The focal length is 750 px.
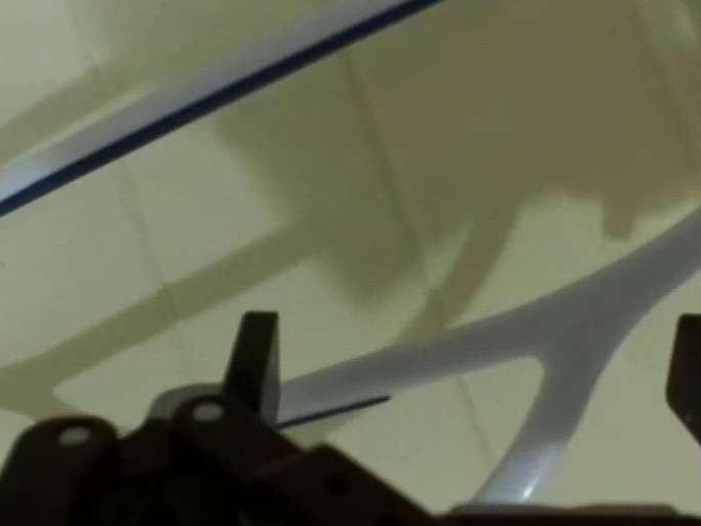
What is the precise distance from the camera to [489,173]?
0.222 m

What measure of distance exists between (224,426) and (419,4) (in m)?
0.160

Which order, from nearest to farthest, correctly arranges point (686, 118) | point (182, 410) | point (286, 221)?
point (182, 410) → point (686, 118) → point (286, 221)

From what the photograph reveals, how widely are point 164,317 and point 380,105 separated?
0.098 m

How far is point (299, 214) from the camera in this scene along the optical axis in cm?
23.4

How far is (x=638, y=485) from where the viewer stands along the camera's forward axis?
0.213m

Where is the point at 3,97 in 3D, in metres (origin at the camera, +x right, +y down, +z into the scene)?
(-0.121, -0.058, 0.257)

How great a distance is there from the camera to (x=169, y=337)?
0.243m

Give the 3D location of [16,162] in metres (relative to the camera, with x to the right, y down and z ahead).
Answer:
(-0.115, -0.035, 0.255)

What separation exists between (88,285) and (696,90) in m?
0.197

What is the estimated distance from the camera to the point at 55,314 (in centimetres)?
25.1

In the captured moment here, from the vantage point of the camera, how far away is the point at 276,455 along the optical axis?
0.101m

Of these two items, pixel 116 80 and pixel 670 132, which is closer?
pixel 670 132

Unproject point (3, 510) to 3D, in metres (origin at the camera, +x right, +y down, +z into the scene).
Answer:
(-0.043, 0.031, 0.092)

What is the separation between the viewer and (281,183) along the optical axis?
23.6cm

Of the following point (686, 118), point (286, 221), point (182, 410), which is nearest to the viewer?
point (182, 410)

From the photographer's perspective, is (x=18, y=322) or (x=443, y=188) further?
(x=18, y=322)

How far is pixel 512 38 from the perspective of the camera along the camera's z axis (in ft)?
0.726

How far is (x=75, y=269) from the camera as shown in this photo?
0.820ft

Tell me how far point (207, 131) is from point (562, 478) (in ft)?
0.499

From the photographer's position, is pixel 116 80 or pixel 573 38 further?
pixel 116 80

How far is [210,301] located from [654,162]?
14.0 centimetres

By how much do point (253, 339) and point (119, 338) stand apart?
0.399 ft
